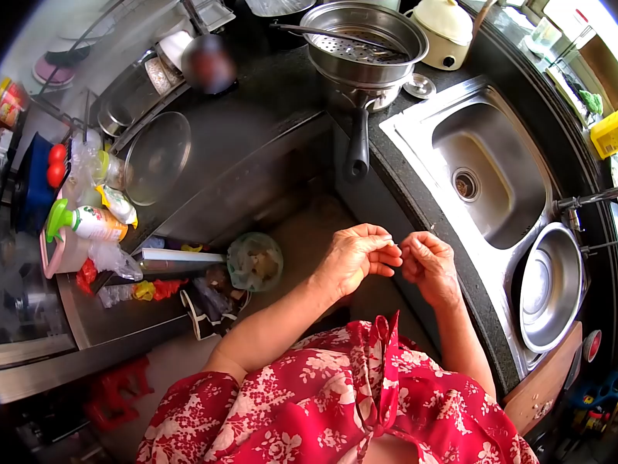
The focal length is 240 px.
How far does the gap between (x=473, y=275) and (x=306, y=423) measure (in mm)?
429

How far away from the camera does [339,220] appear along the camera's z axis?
1170mm

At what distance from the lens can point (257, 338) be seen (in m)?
0.28

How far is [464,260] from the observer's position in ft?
1.30

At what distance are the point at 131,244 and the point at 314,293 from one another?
492mm

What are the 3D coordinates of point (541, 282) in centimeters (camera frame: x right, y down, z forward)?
(69.0, 15.2, 43.5)

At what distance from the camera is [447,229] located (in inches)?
16.09

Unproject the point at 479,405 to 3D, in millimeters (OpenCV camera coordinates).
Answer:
(162, 168, 136)

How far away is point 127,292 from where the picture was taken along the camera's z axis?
65.6 centimetres

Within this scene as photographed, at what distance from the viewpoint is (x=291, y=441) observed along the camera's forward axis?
4.70 inches

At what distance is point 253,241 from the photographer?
1.02 m

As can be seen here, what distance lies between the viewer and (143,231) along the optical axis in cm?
47.3

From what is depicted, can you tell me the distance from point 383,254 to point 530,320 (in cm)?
59.6

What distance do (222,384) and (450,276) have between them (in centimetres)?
30.7

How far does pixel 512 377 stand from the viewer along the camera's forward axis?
34.9 cm

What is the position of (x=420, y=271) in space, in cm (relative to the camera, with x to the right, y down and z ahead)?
(16.0, 5.7, 31.1)
